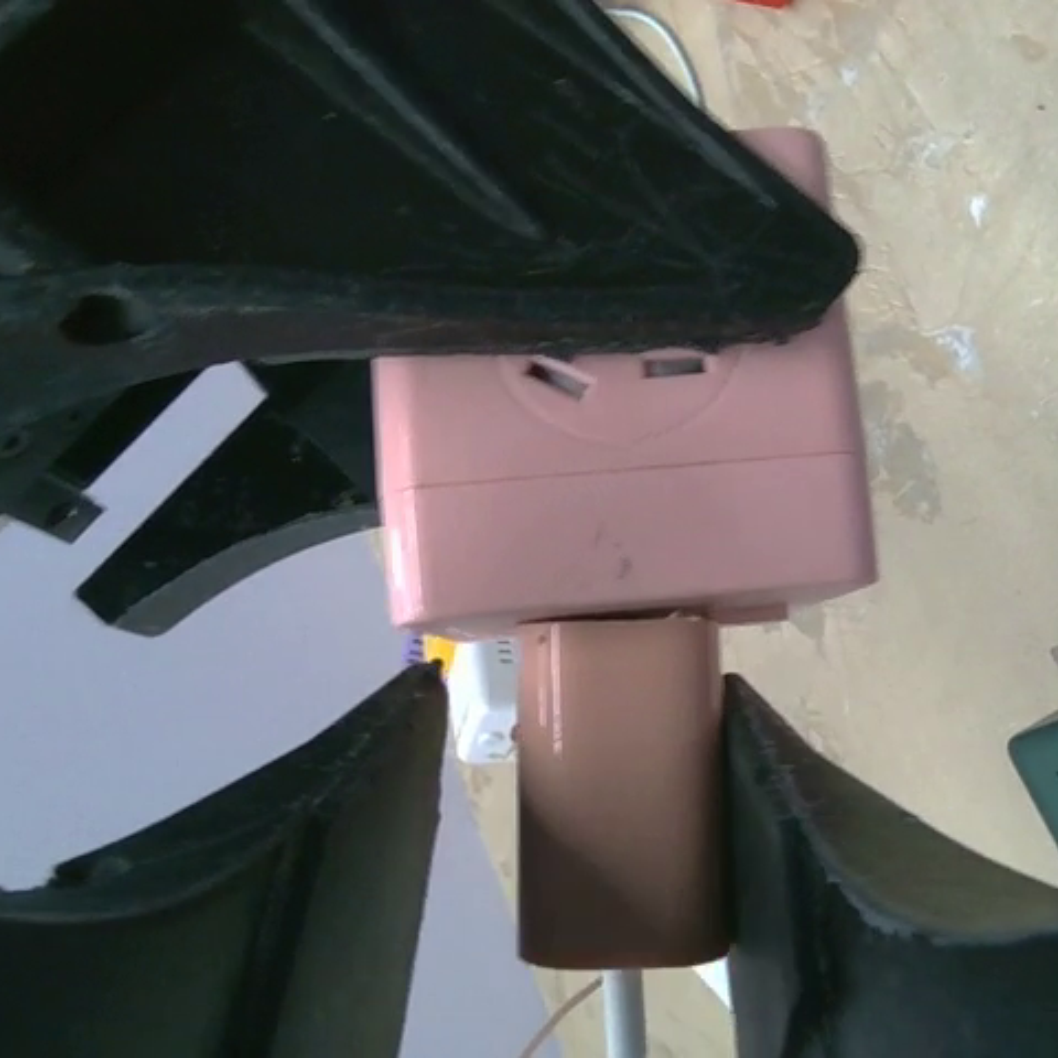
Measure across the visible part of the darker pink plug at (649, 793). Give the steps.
True size ~ 2.5 cm
Edges: (520, 795), (722, 792)
Size in the image = sqrt((722 - 520)**2 + (795 - 792)**2) = 202 px
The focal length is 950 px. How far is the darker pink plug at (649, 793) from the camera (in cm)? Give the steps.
Depth = focal length * true size / size in the image = 950 * 2.5 / 202 = 11.8 cm
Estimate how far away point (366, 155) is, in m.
0.106
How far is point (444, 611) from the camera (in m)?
0.110
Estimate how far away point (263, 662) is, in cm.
73.1
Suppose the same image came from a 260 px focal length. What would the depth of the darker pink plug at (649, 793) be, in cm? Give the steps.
Depth = focal length * true size / size in the image = 260 * 2.5 / 202 = 3.2 cm
